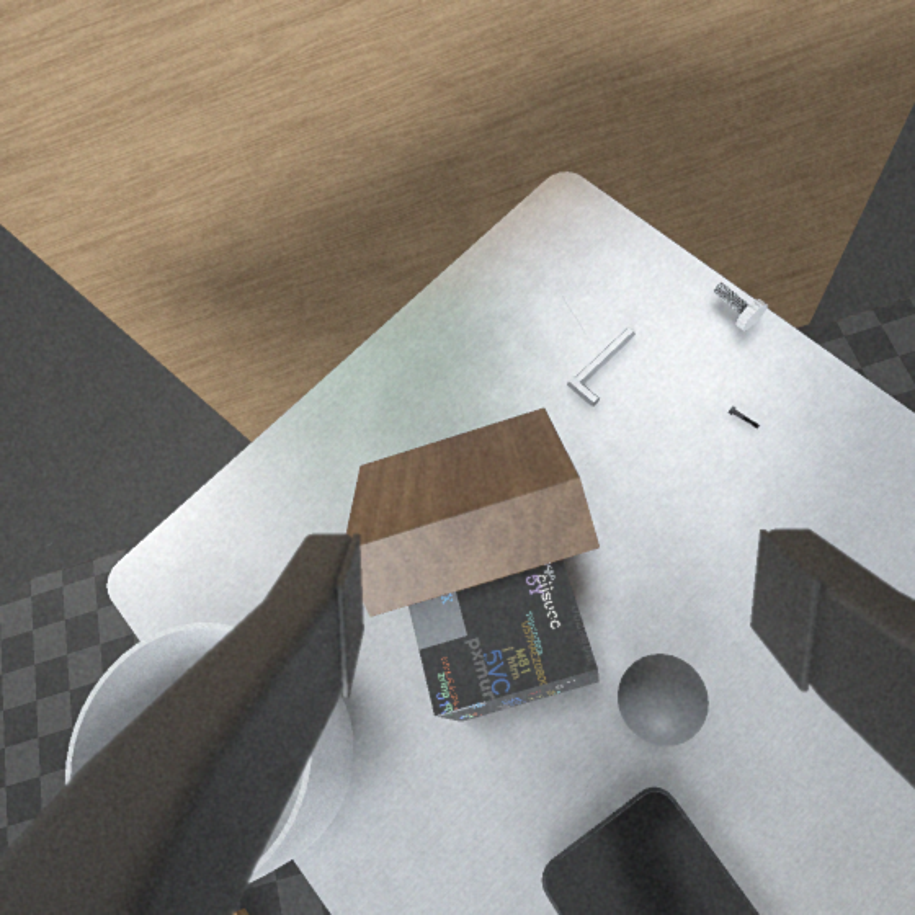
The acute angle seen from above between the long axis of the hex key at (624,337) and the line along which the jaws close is 42 degrees.
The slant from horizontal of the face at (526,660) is 0 degrees.
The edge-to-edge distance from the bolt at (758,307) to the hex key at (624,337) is 51 mm.
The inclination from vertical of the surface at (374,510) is 43 degrees.
